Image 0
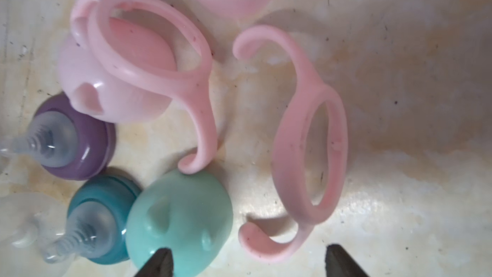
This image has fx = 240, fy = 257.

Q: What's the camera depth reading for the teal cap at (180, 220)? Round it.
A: 14 cm
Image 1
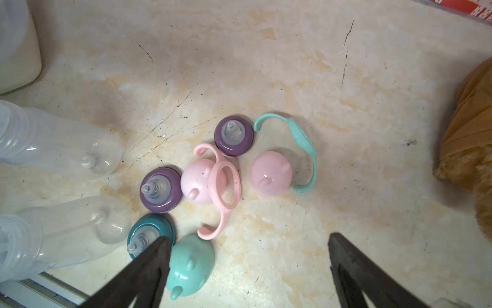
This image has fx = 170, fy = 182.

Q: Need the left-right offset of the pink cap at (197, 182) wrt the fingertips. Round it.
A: 7 cm to the left
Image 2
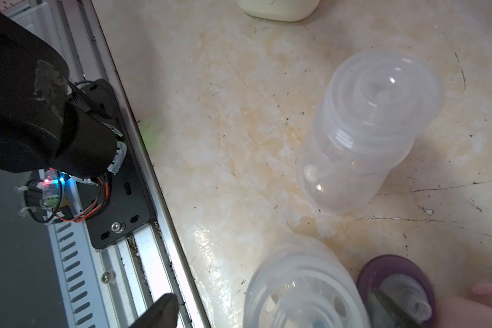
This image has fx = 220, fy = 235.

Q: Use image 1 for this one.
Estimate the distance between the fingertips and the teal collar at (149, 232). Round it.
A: 21 cm
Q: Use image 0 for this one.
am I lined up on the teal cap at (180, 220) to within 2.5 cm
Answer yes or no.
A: no
